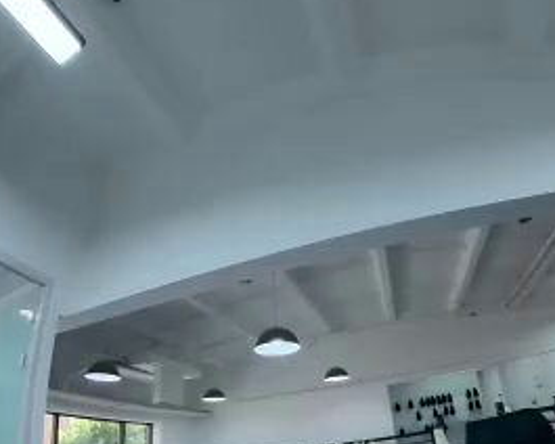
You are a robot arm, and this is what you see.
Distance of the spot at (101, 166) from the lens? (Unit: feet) 9.7 feet.
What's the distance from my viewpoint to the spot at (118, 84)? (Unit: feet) 7.8 feet.
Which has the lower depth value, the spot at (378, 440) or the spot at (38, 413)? The spot at (38, 413).
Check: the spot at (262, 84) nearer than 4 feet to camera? No.
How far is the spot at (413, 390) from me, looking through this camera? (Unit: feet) 19.0 feet.
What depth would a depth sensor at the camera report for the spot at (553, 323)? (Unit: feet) 16.8 feet.
